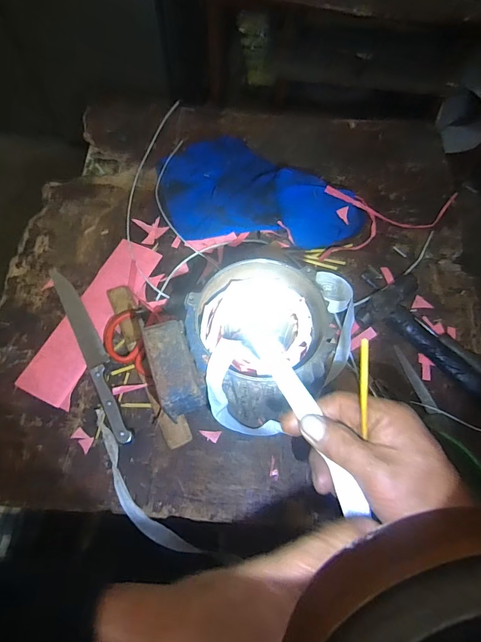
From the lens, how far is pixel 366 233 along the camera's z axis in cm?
61.0

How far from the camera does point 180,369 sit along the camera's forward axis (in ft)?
1.284

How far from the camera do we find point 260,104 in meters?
1.397

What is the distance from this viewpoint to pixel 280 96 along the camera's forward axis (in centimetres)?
134.5

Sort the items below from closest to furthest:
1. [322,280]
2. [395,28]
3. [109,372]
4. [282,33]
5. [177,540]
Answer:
[177,540] → [109,372] → [322,280] → [395,28] → [282,33]

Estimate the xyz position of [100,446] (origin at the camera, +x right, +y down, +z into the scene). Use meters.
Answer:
(-0.179, 0.161, 0.472)

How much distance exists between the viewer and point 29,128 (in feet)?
4.426

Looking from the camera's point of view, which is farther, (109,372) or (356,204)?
(356,204)

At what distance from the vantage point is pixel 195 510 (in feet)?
1.468

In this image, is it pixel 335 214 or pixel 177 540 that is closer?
pixel 177 540

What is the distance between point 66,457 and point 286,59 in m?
1.383

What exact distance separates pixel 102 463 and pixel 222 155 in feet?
1.781

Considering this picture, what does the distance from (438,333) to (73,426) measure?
20.87 inches

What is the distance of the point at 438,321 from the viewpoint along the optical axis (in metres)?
0.556

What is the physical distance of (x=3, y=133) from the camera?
136.7cm

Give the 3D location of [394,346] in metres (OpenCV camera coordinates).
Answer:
(0.224, 0.037, 0.537)

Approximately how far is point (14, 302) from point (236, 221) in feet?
1.194

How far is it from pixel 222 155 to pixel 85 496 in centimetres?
58.5

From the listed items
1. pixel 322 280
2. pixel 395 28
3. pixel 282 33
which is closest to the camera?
pixel 322 280

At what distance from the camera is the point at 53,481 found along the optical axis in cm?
45.6

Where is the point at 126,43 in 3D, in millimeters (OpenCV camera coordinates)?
(-370, -902, 1197)

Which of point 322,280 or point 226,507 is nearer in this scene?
point 226,507

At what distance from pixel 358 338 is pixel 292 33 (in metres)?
1.162
